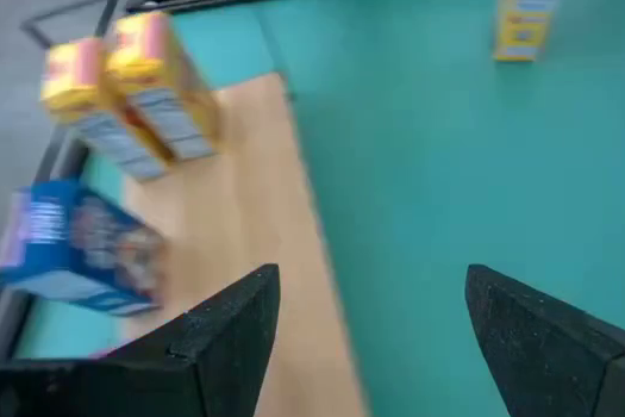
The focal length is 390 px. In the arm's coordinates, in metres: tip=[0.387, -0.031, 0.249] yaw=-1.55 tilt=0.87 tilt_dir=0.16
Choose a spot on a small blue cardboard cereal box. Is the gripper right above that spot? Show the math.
Small blue cardboard cereal box: at (80, 256)
Spot straight below the gripper: (401, 378)
Offset right in the image ≈ -0.202 m
Offset up in the image ≈ 0.062 m
Image right, in the arm's axes = (cos(yaw), sin(yaw)) = (cos(-1.55), sin(-1.55)) = (0.021, -1.000)
Image up, in the arm's axes = (-sin(yaw), cos(yaw)) = (1.000, 0.021)
Move = offset right × image right + offset up × image up = -0.202 × (0.021, -1.000) + 0.062 × (1.000, 0.021) = (0.058, 0.203) m
New position = tip + move = (0.387, -0.031) + (0.058, 0.203) = (0.445, 0.172) m
Length of the move = √(0.058² + 0.203²) = 0.211 m
Lined up (within 0.02 m)? 0.211 ≥ 0.02, so no
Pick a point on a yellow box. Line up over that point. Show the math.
Yellow box: at (82, 101)
Spot straight below the gripper: (401, 378)
Offset right in the image ≈ -0.233 m
Offset up in the image ≈ 0.192 m
Image right, in the arm's axes = (cos(yaw), sin(yaw)) = (cos(-1.55), sin(-1.55)) = (0.021, -1.000)
Image up, in the arm's axes = (-sin(yaw), cos(yaw)) = (1.000, 0.021)
Move = offset right × image right + offset up × image up = -0.233 × (0.021, -1.000) + 0.192 × (1.000, 0.021) = (0.187, 0.237) m
New position = tip + move = (0.387, -0.031) + (0.187, 0.237) = (0.574, 0.206) m
Length of the move = √(0.187² + 0.237²) = 0.302 m
Lined up to begin with (within 0.02 m)? 0.302 ≥ 0.02, so no
